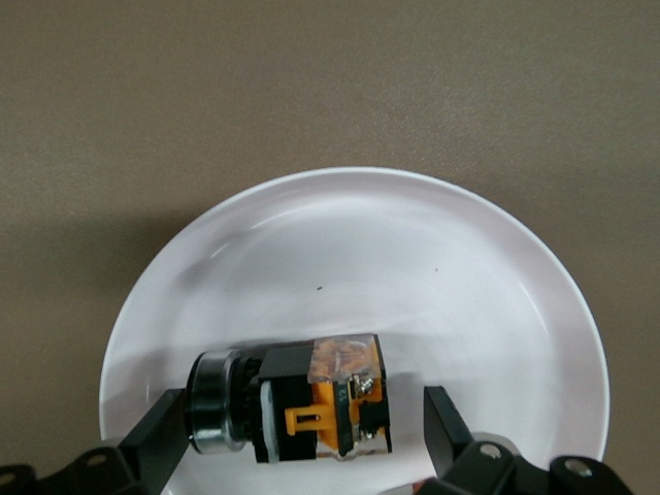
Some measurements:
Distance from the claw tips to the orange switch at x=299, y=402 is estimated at 1.6 inches.
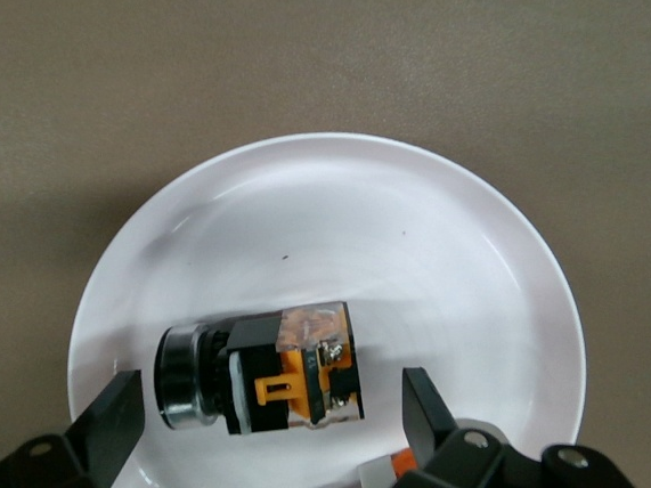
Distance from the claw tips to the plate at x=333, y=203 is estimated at 2.7 inches.
